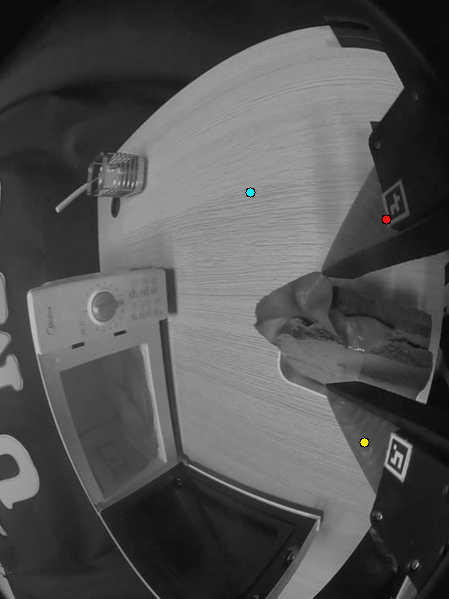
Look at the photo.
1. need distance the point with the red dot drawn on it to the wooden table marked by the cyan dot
22.5 centimeters
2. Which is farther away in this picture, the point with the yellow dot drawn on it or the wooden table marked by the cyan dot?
the wooden table marked by the cyan dot
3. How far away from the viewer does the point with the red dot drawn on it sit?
7.7 centimeters
